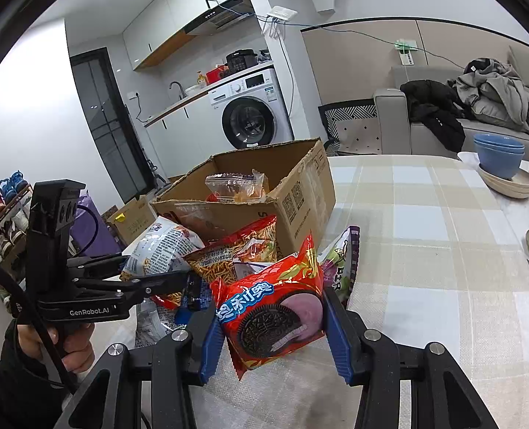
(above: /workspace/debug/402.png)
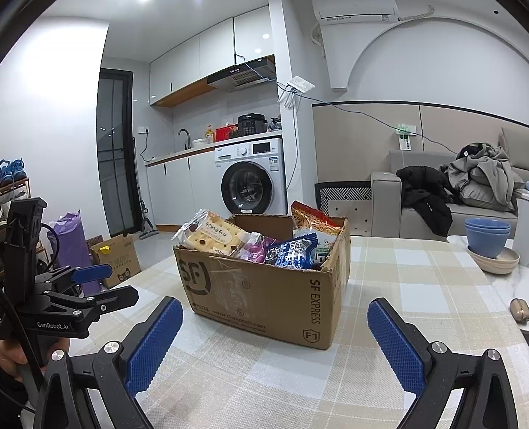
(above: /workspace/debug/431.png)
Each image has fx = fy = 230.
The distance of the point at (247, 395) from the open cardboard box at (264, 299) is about 99 mm.
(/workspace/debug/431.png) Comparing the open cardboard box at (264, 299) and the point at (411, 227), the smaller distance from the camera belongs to the open cardboard box at (264, 299).
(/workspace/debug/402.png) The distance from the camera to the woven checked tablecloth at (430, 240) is 209 mm.
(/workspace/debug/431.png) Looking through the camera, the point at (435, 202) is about 1082 mm away.
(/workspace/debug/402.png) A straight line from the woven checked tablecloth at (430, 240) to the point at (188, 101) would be 2279 mm long.
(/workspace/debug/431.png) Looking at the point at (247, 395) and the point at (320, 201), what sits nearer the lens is the point at (247, 395).
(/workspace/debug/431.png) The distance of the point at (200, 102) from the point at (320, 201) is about 1856 mm.
